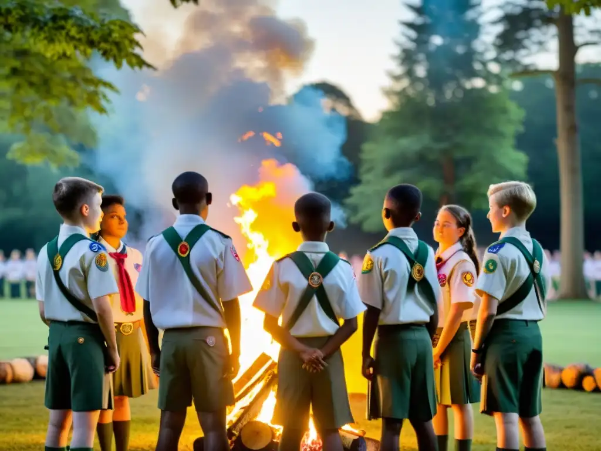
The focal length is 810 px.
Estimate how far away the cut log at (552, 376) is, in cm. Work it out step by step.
Edge pixels: (552, 364), (552, 388)
Actual span ≈ 29.5 cm
Apparent span = 388 - 364 = 24 px
Distance = focal length * actual span / apparent span = 810 * 29.5 / 24 = 995.6 cm
